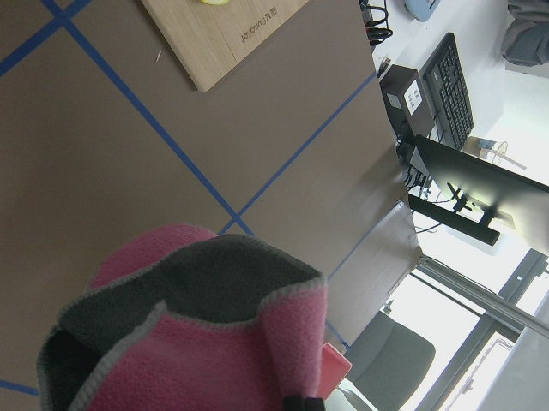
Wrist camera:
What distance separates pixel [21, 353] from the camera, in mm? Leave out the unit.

542

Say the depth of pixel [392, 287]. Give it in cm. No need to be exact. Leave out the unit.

132

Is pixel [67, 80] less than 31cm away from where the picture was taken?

No.

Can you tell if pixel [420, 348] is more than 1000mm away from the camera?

Yes.

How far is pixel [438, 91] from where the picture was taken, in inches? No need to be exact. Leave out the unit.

44

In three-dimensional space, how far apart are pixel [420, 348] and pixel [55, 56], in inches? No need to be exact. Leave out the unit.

83

